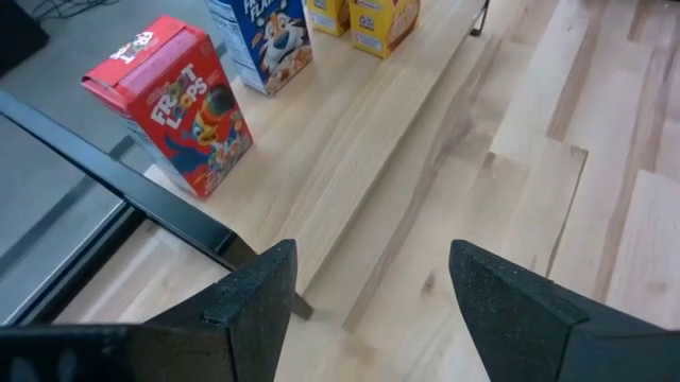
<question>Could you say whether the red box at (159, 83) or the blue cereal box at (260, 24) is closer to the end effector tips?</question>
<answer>the red box</answer>
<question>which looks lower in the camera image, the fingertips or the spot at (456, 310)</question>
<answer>the spot at (456, 310)</answer>
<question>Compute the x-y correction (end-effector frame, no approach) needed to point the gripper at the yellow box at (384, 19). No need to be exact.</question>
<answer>3 cm right and 10 cm up</answer>
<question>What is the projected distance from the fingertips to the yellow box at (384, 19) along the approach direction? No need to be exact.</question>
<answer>27 cm</answer>
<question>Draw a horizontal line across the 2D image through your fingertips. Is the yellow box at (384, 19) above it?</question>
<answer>yes</answer>
